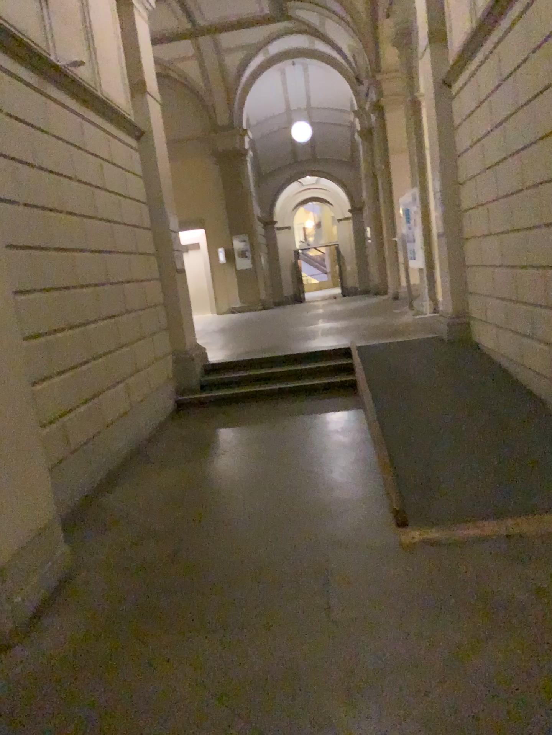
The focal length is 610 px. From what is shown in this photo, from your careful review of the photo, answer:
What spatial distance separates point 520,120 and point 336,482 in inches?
112

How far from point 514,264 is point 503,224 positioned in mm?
362

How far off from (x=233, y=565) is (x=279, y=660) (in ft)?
2.61

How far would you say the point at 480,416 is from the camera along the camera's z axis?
173 inches

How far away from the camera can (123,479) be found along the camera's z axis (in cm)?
451

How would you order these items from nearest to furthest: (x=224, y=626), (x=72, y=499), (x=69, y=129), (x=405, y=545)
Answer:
1. (x=224, y=626)
2. (x=405, y=545)
3. (x=72, y=499)
4. (x=69, y=129)

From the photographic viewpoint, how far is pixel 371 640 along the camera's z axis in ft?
7.40

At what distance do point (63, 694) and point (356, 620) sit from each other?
1.11m

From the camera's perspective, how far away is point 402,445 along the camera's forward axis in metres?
4.11

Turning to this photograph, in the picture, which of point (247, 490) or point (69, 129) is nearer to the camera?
point (247, 490)

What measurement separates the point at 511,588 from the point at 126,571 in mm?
1804

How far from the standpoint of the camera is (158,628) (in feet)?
8.25

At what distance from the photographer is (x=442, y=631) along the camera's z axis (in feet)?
7.38

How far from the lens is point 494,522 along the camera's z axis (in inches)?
119

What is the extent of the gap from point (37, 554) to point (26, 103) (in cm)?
288

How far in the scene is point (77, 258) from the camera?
457cm

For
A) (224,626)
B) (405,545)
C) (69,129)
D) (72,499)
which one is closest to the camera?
(224,626)

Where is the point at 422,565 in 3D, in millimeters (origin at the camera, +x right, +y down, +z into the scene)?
(668, 933, 2752)

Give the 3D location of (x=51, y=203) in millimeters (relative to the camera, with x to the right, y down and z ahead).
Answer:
(-1533, -1071, 4188)

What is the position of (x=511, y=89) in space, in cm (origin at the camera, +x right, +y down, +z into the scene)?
(171, -196, 441)

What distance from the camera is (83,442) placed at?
14.1 ft

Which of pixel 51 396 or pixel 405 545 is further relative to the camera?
pixel 51 396

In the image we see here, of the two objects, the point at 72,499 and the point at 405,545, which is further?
the point at 72,499
